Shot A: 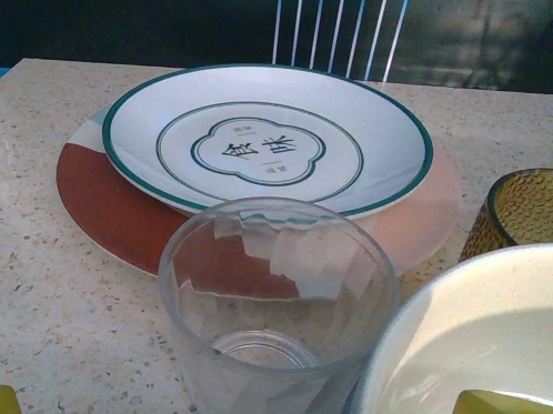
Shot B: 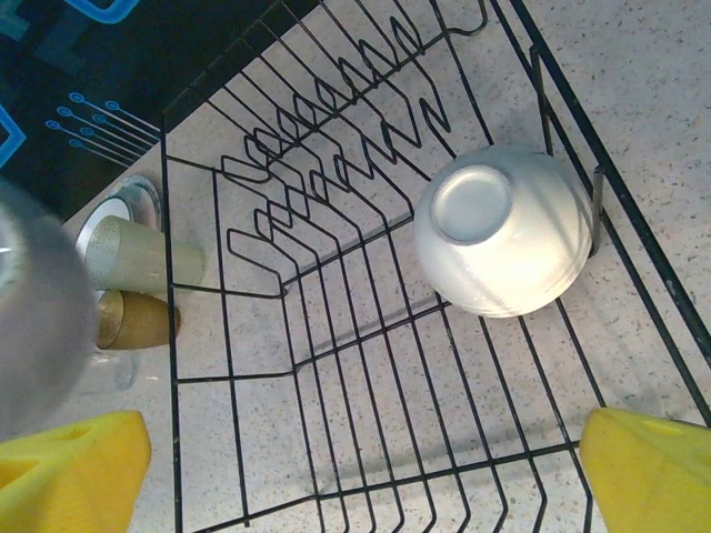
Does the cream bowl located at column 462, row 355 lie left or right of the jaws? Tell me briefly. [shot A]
Right, as far as I can tell.
